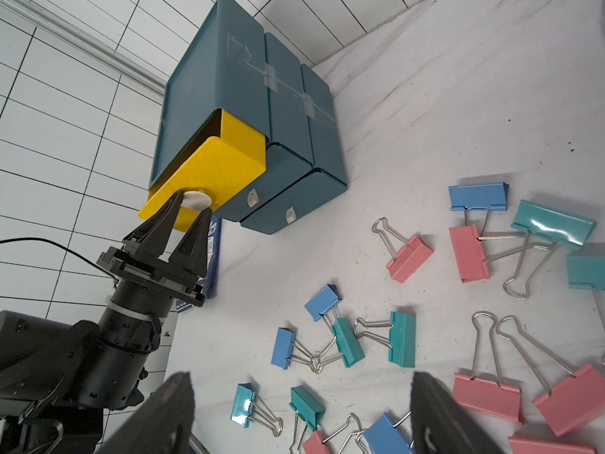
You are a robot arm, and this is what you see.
Judging by eye, the spot at pixel [426, 240] is 0.337 m from the camera.
Judging by eye, the spot at pixel [221, 7] is 0.372 m from the camera.
Judging by eye, the spot at pixel [319, 35] is 0.551 m from the camera.
